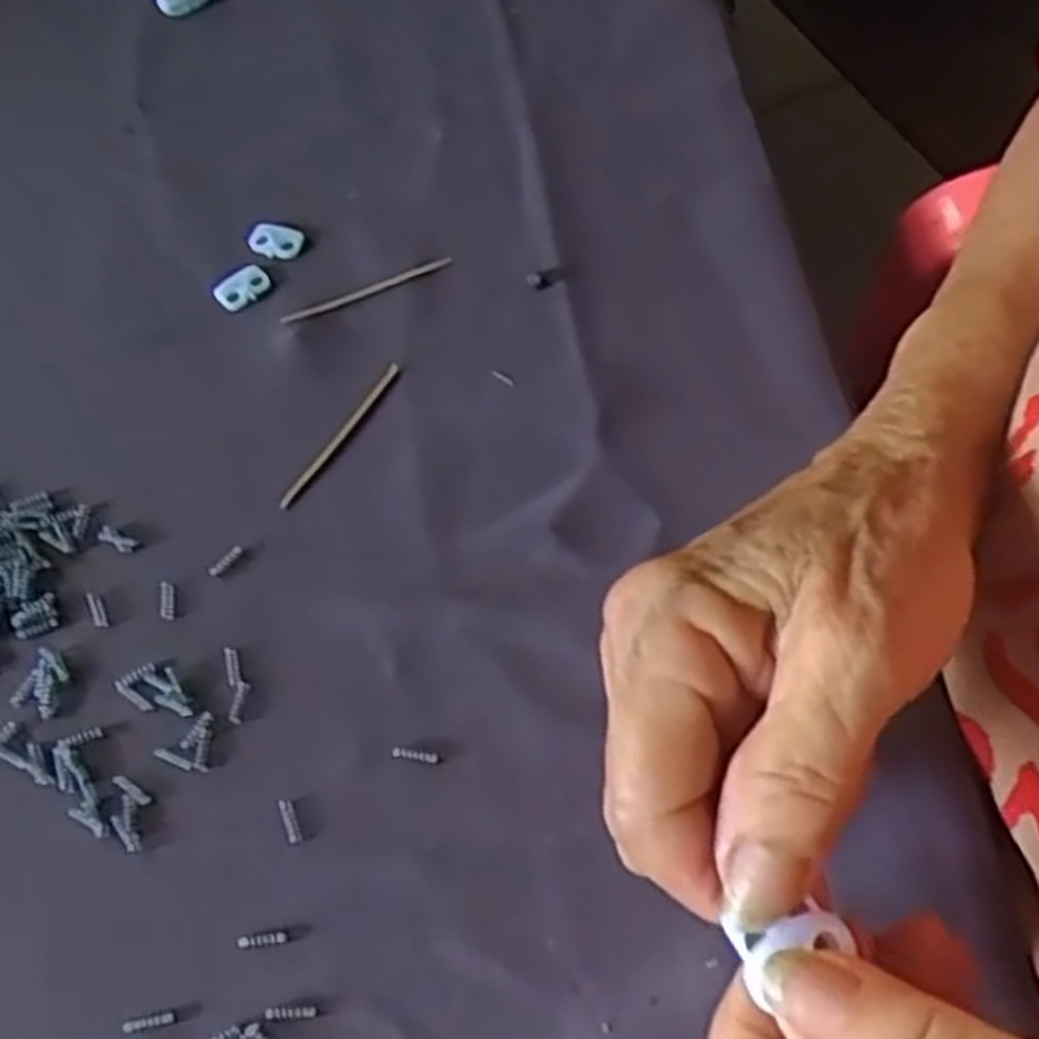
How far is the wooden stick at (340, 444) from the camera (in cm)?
33.8
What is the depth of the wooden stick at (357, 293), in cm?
36.3
